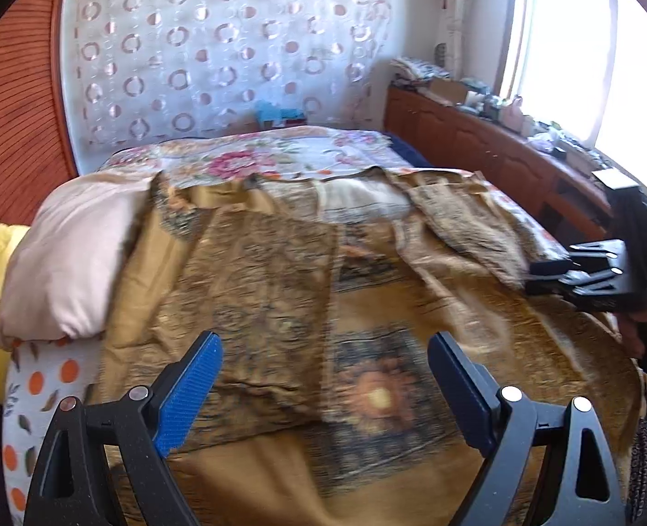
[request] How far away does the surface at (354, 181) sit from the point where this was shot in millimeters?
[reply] 347
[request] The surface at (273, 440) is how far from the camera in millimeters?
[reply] 125
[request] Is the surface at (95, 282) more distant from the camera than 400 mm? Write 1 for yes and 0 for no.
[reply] 0
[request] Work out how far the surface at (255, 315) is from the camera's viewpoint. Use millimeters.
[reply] 190
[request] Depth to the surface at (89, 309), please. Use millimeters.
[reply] 146
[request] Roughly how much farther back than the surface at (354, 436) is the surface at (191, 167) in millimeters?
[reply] 809
